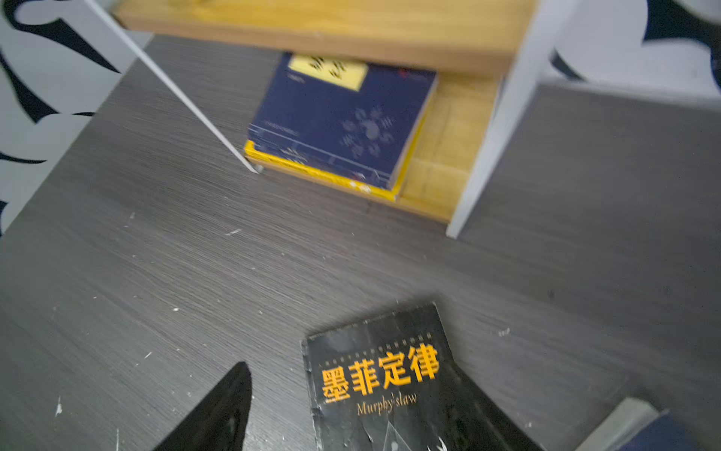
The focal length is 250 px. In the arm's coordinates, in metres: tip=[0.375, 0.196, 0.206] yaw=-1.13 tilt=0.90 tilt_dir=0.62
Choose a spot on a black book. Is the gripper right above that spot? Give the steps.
Black book: pixel (374, 390)
Spot straight below the gripper: (381, 355)
Gap right in the picture ~ -0.009 m
Gap up in the picture ~ -0.029 m
Picture right, in the arm's axes = (cos(yaw), sin(yaw)) = (cos(-1.13), sin(-1.13)) = (0.427, -0.904)
Picture up, in the arm's axes = (-sin(yaw), cos(yaw)) = (0.904, 0.427)
Move = gap right * picture right + gap up * picture up = -0.009 * (0.427, -0.904) + (-0.029) * (0.904, 0.427) = (-0.030, -0.004) m
New position = tip + move = (0.375, 0.196) + (-0.030, -0.004) = (0.345, 0.192) m
Distance to move = sqrt((-0.030)**2 + (-0.004)**2) = 0.030 m
Lined up (within 0.02 m)? 0.030 >= 0.02, so no
